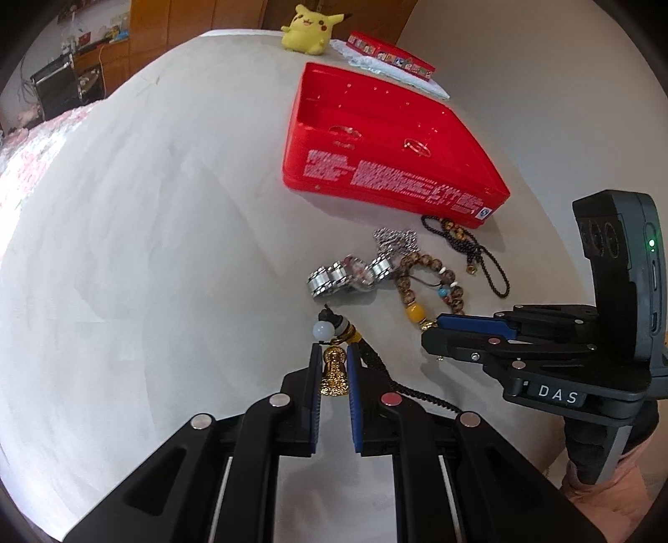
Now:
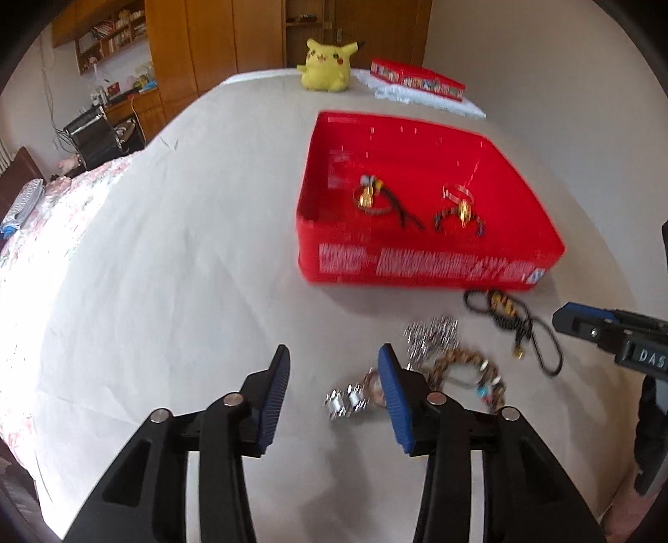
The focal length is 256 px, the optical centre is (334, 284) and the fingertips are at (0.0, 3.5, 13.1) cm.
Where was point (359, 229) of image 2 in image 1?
[347, 138]
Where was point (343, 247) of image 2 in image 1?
[329, 155]
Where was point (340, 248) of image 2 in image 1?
[326, 155]
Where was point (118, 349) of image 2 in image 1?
[91, 246]
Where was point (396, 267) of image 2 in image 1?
[369, 180]
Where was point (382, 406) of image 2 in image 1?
[362, 287]
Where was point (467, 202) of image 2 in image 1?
[425, 154]
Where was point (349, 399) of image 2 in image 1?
[333, 274]
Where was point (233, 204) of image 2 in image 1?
[218, 126]
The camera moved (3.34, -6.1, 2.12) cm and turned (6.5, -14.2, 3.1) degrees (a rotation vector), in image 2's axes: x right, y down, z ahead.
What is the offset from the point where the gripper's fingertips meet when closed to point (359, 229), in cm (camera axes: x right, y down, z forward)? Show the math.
In image 1: (347, 138)
Lens distortion: too large to triangulate
Depth ≈ 16.1 cm
Right of the camera = (x − centre x) × depth / focal length = (359 − 334) × 16.1 / 256 = 1.6 cm
Down from the camera = (y − centre y) × depth / focal length = (229 − 284) × 16.1 / 256 = -3.5 cm
From the fingertips = (right, down, depth) − fingertips = (1.6, -3.5, 16.1) − (0.0, 3.5, 13.1) = (1.6, -7.0, 3.0) cm
Between the fingers? no
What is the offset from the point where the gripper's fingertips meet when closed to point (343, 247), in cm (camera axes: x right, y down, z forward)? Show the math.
In image 1: (329, 155)
Lens distortion: too large to triangulate
Depth ≈ 17.6 cm
Right of the camera = (x − centre x) × depth / focal length = (343 − 334) × 17.6 / 256 = 0.6 cm
Down from the camera = (y − centre y) × depth / focal length = (247 − 284) × 17.6 / 256 = -2.5 cm
From the fingertips = (right, down, depth) − fingertips = (0.6, -2.5, 17.6) − (0.0, 3.5, 13.1) = (0.6, -6.0, 4.5) cm
Between the fingers? no
